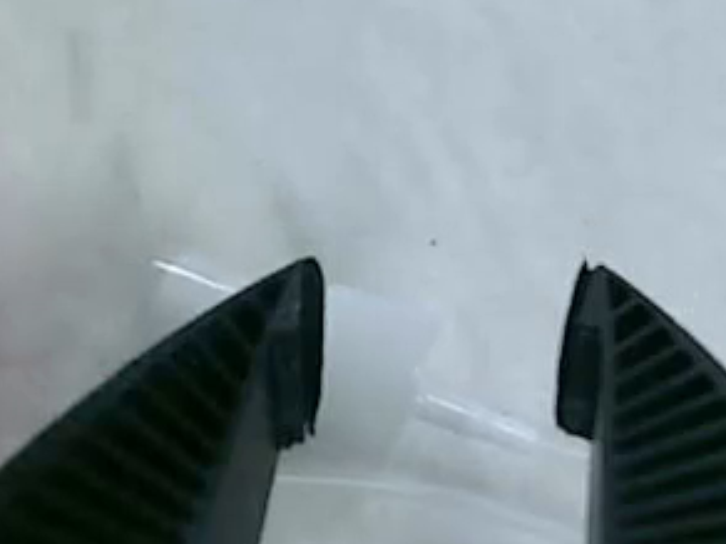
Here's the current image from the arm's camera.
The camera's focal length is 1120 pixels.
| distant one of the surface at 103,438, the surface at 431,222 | The surface at 431,222. |
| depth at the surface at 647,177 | 17.9 cm. |
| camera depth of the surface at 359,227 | 18.0 cm. |
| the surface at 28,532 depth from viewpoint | 9.5 cm. |
